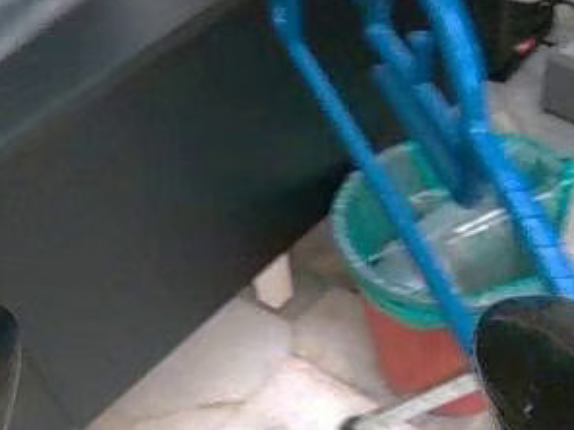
nearer item, pixel (220, 357) vs pixel (57, 93) = Pixel (57, 93)
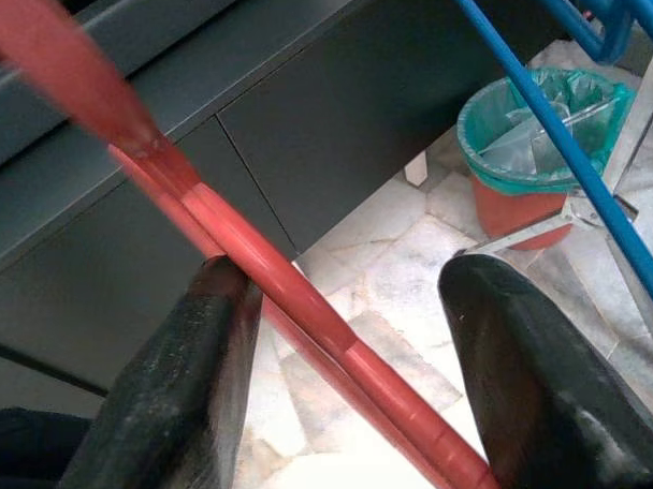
nearer item, pixel (321, 26) vs pixel (238, 289) = Pixel (238, 289)
